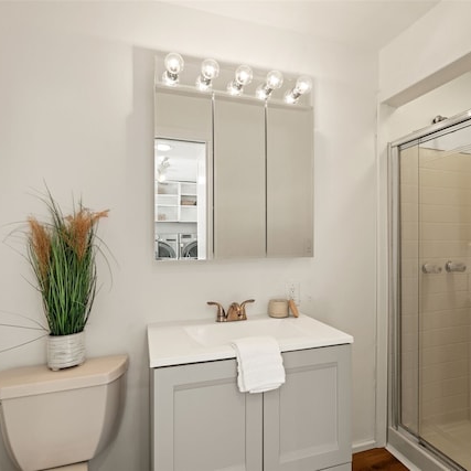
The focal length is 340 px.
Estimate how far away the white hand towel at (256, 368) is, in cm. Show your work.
Opposite edges: (259, 336), (259, 393)
Real size ≈ 21.9 cm
Apparent size = 393 - 336 = 57 px
Distance from the camera = focal length × real size / apparent size = 340 × 21.9 / 57 = 130.6 cm
